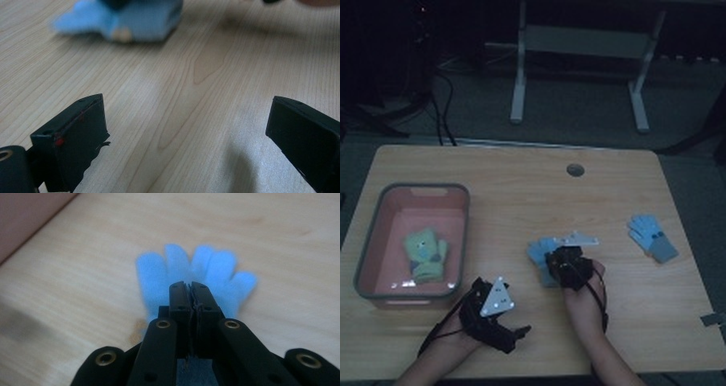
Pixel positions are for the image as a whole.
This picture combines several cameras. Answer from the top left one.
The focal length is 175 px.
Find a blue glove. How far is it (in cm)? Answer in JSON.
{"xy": [132, 20], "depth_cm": 15.7}
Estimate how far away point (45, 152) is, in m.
0.06
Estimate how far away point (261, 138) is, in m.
0.12
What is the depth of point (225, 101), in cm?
13.2
